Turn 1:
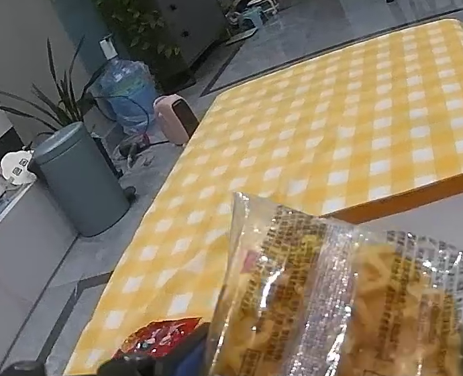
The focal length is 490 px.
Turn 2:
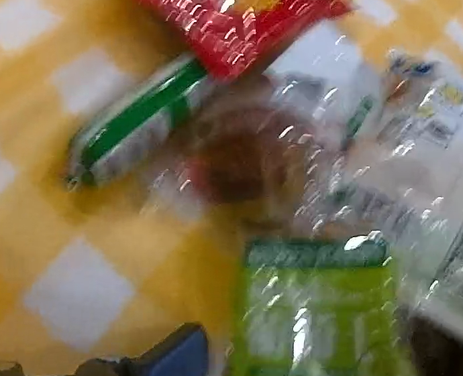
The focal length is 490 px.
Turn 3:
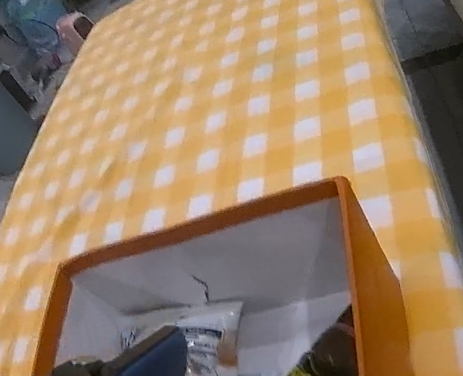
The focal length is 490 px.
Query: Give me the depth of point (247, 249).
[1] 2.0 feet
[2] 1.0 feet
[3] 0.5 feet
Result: 2
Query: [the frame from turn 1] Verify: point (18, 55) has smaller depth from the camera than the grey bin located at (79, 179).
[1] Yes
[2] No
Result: 2
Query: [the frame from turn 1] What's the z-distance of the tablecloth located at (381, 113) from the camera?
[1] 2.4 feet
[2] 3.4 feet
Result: 1
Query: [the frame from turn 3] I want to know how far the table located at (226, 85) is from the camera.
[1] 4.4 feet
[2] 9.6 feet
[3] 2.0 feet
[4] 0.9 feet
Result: 3
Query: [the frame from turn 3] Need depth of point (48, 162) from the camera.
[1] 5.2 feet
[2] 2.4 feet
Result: 2
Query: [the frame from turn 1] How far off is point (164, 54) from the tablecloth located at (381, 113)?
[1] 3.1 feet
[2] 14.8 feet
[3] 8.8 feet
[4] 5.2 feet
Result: 3
